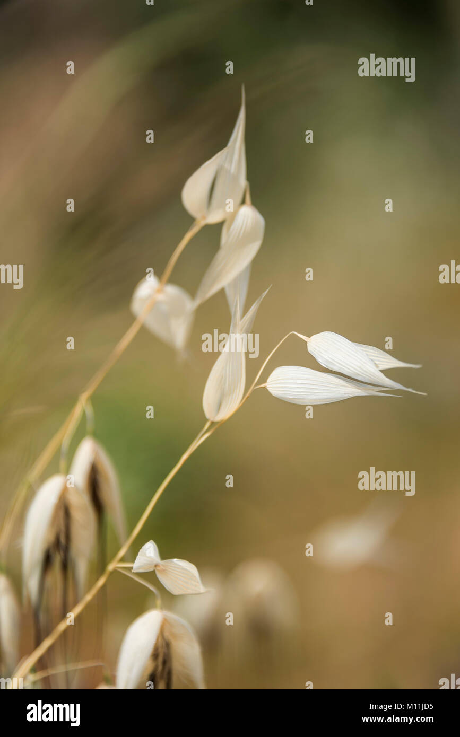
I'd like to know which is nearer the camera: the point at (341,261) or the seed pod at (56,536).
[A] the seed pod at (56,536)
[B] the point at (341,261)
A

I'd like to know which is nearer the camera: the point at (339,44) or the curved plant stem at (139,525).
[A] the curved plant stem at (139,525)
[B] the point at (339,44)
A

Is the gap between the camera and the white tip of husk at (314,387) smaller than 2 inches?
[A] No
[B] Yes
A

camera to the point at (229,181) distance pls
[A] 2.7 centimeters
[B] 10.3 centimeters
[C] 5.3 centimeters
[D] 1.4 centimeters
B

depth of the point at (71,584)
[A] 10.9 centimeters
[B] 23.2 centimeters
A

